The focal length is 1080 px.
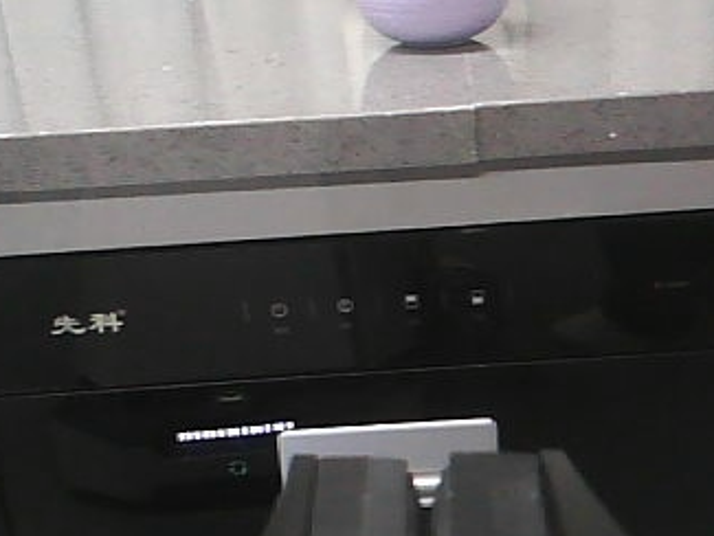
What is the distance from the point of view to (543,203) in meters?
0.749

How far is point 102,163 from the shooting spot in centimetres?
73.7

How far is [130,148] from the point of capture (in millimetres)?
731

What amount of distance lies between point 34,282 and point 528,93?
371mm

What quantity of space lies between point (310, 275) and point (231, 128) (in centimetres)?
12.4

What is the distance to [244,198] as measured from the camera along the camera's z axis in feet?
2.474

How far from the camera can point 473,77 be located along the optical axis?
77.7cm

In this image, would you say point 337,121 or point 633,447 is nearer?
point 337,121

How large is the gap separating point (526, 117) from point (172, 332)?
30.0cm

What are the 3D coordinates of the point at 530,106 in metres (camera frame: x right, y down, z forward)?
(0.115, -0.107, 0.710)

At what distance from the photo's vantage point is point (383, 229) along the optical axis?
76.4 cm

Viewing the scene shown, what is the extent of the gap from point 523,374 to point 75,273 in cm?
33.1

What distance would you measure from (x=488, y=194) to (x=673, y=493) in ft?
0.948

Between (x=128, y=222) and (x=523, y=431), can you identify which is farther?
(x=523, y=431)

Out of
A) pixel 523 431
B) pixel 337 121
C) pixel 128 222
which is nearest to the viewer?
pixel 337 121

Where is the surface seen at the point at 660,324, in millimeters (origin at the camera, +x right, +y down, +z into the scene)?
(221, 41, 782)

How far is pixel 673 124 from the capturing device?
0.712 metres

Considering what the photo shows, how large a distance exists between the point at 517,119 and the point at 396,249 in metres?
0.128

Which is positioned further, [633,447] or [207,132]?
[633,447]

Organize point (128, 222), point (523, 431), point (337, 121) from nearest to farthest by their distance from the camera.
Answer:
1. point (337, 121)
2. point (128, 222)
3. point (523, 431)

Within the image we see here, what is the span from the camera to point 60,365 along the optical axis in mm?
813

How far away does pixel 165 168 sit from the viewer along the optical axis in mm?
737

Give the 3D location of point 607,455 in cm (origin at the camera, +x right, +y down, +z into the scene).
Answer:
(19.2, 14.4, 82.7)
